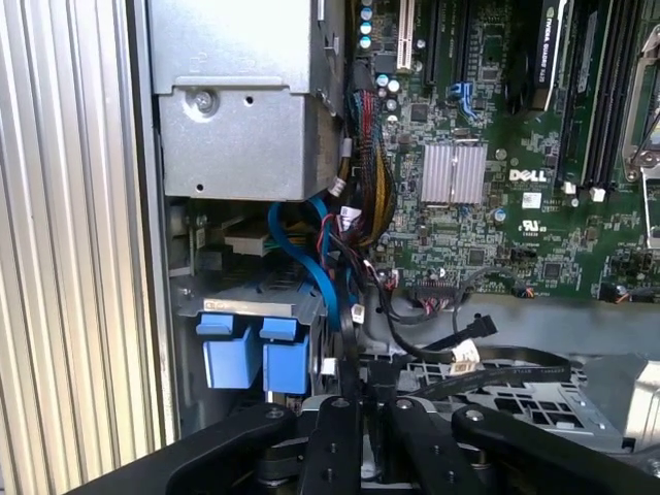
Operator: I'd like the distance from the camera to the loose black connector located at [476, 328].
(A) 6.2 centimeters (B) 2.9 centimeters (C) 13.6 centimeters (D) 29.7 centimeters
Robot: (D) 29.7 centimeters
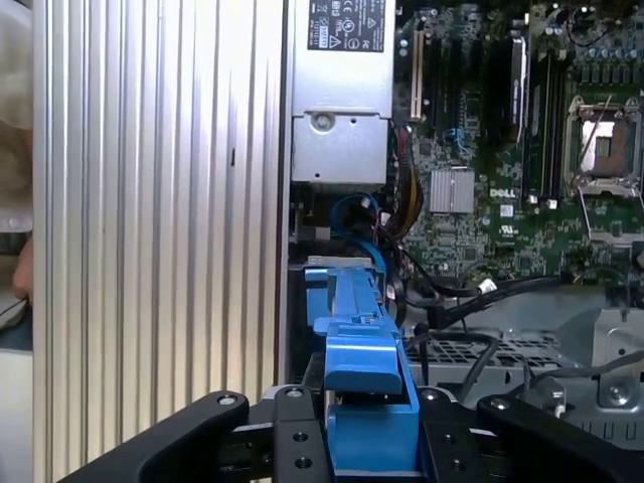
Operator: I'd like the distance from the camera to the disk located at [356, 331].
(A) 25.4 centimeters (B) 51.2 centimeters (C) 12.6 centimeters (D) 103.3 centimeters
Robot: (C) 12.6 centimeters
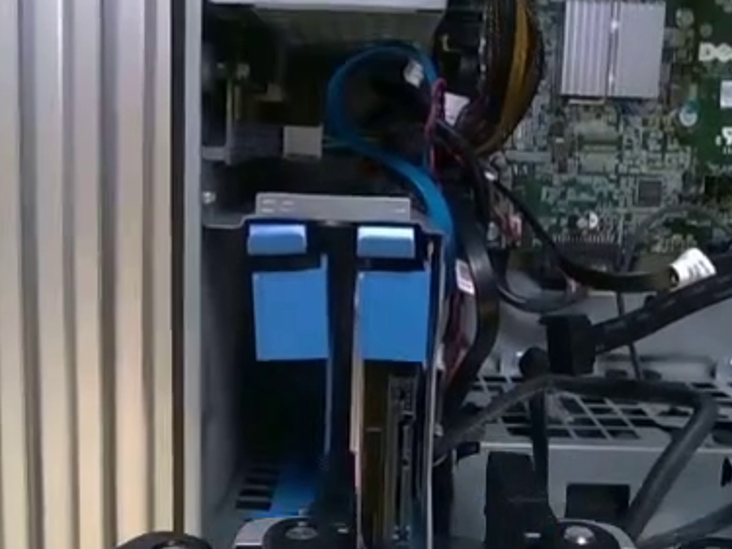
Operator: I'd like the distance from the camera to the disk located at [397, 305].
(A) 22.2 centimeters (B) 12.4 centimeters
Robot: (A) 22.2 centimeters
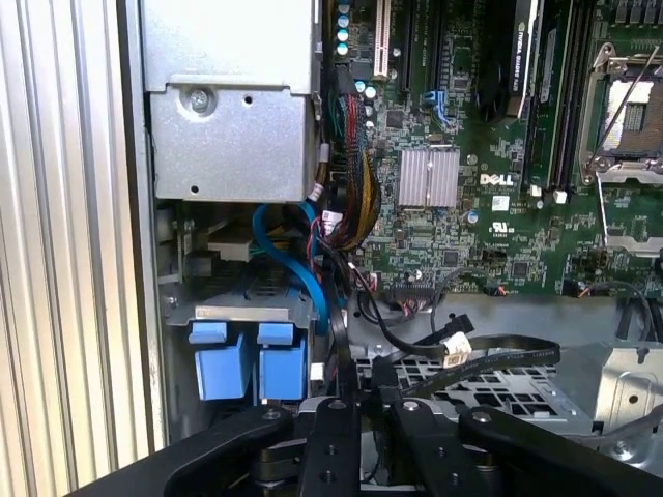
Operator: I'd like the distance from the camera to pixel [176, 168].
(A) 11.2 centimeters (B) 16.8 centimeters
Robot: (B) 16.8 centimeters
